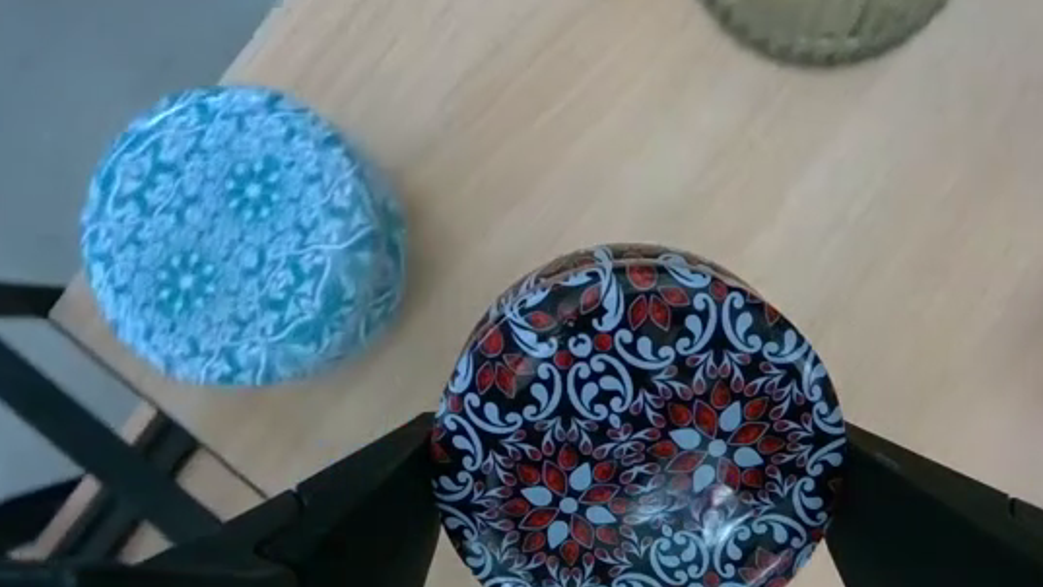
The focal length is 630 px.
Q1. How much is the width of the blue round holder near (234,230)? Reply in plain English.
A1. The real-world width of the blue round holder near (234,230) is close to 6.2 cm.

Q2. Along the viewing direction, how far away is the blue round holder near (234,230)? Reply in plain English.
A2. The estimated depth of the blue round holder near (234,230) from the camera is 12.1 cm.

